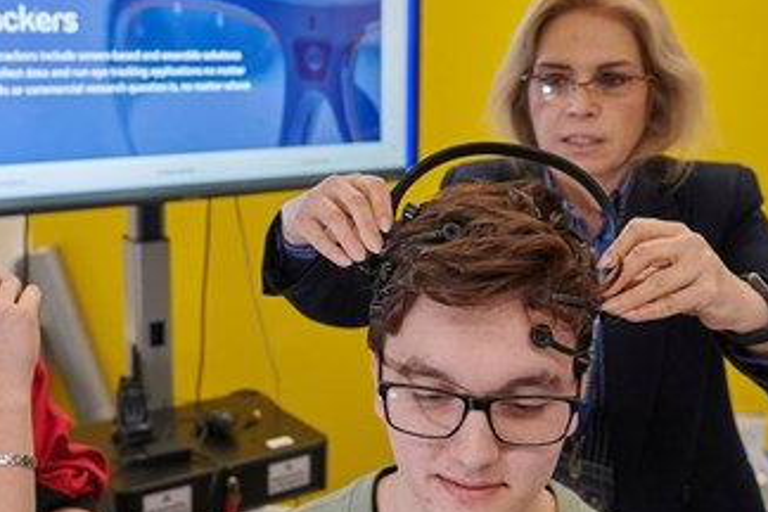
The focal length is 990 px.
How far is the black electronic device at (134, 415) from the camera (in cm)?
208.6
